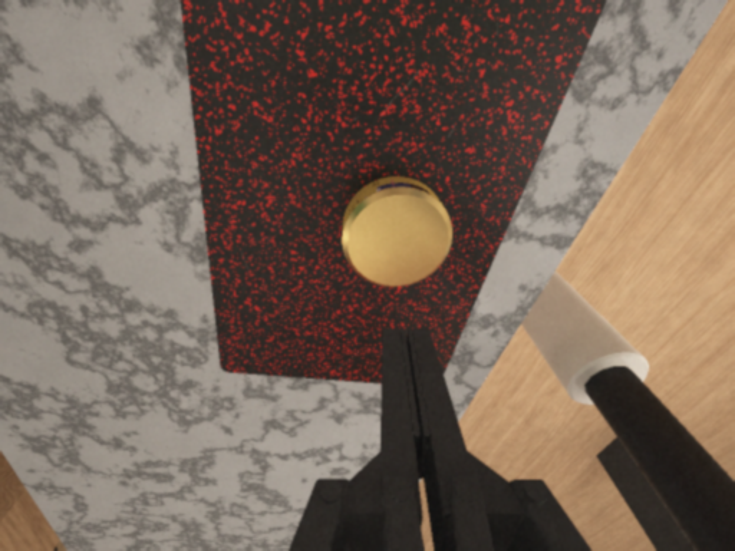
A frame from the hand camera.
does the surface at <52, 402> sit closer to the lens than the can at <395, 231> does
No
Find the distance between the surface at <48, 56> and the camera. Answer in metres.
0.202
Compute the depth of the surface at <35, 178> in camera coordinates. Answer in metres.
0.241
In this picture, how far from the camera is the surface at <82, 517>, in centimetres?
53.4
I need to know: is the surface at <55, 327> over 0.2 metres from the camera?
Yes
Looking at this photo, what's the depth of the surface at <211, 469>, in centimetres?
47.3
